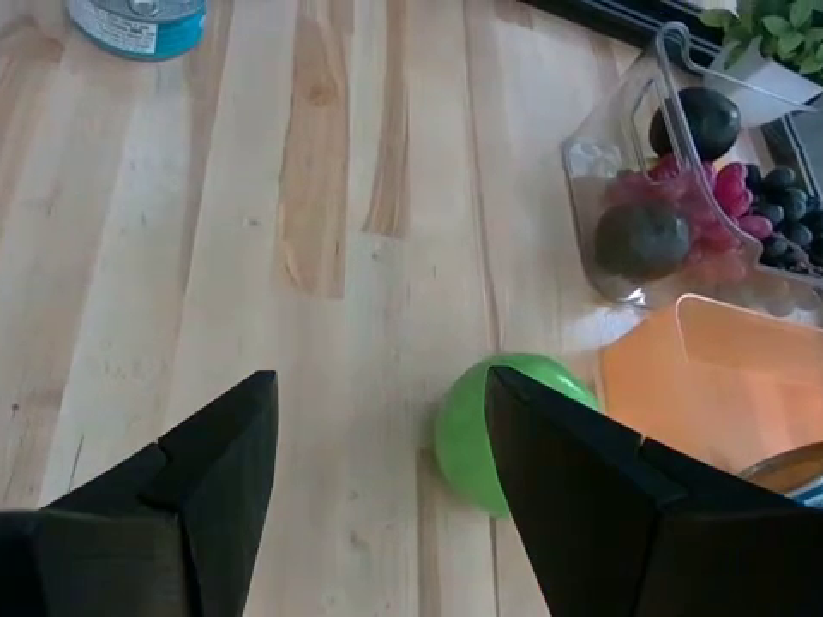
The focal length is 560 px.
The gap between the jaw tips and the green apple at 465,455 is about 6.5 in.
